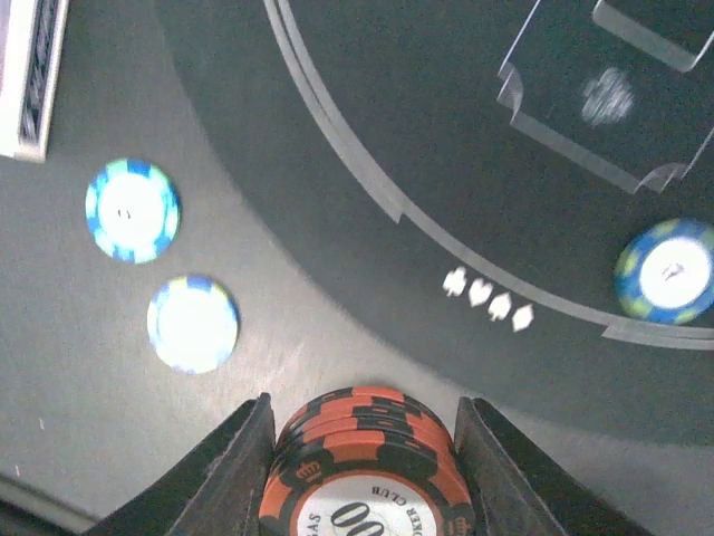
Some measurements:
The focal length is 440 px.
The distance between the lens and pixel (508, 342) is 0.185 m.
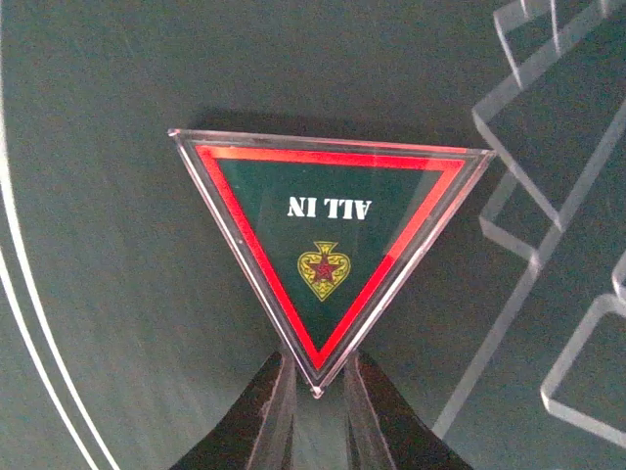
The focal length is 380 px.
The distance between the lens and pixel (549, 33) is 0.086 m.
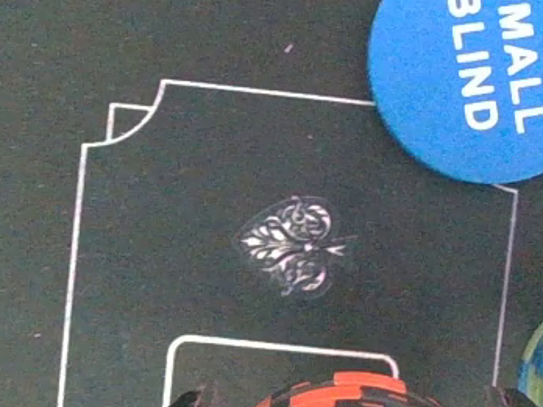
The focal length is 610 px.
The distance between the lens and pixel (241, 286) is 0.122 m.
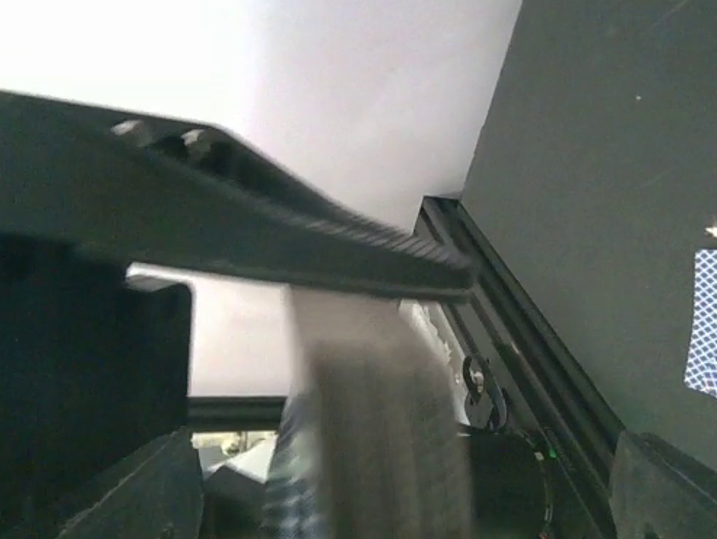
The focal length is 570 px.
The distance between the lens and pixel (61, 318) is 0.108 m.
